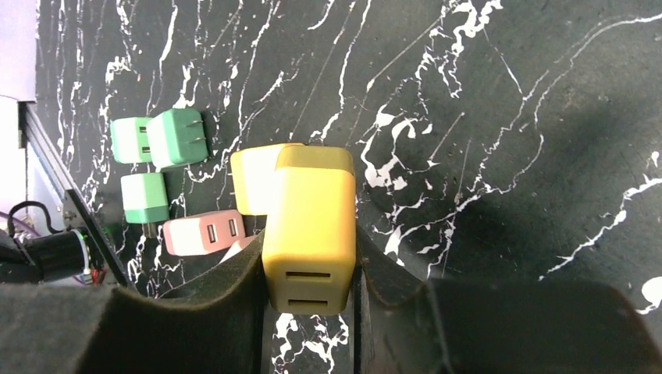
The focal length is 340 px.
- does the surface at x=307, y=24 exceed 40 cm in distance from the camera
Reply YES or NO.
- NO.
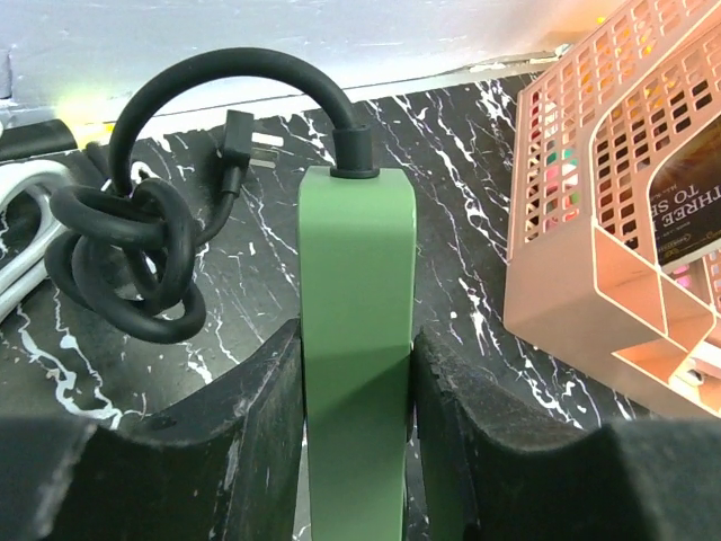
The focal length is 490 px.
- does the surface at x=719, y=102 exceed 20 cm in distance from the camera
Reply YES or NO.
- YES.
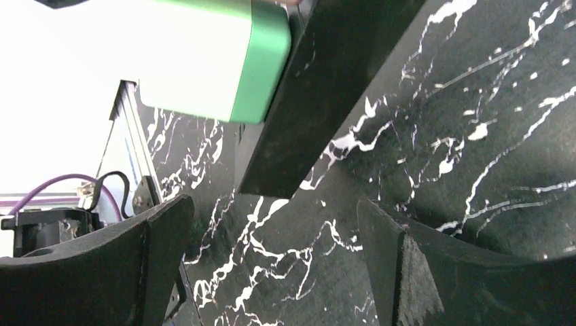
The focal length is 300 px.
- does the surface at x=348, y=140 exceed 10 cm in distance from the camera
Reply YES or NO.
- YES.
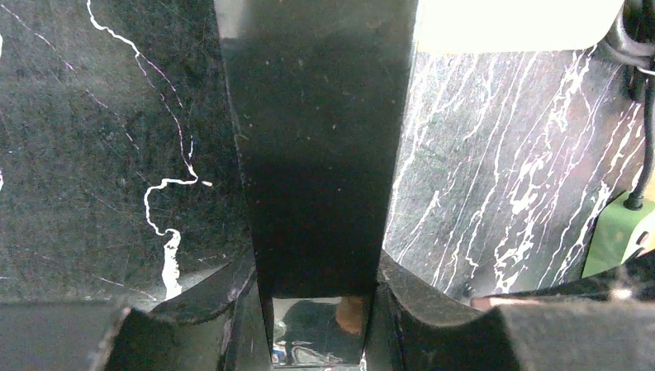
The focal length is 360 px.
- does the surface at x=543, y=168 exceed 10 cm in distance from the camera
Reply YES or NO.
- YES.
